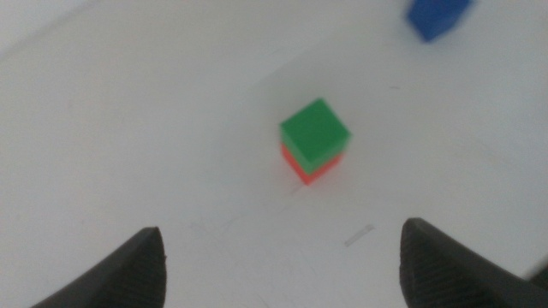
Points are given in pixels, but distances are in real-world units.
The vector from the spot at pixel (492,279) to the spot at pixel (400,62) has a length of 18.1in.
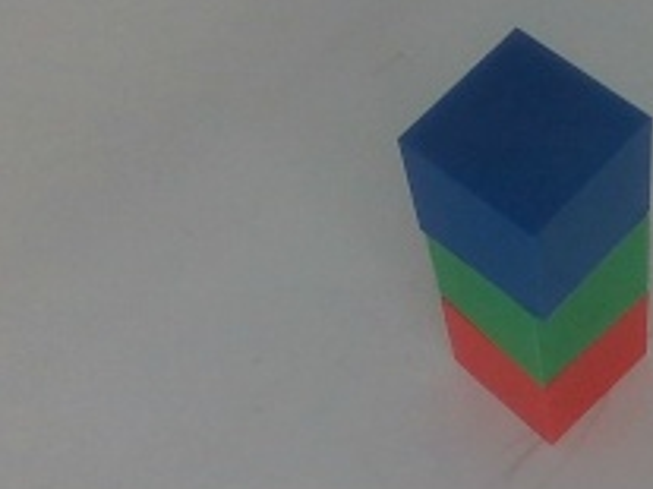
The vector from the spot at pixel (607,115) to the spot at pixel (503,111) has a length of 1.1in.
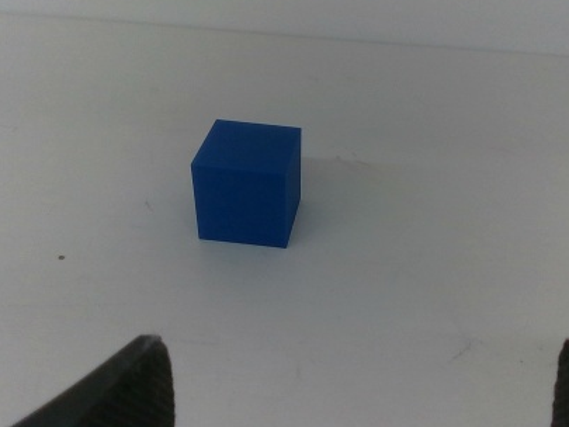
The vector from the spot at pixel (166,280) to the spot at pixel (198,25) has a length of 14.5in.
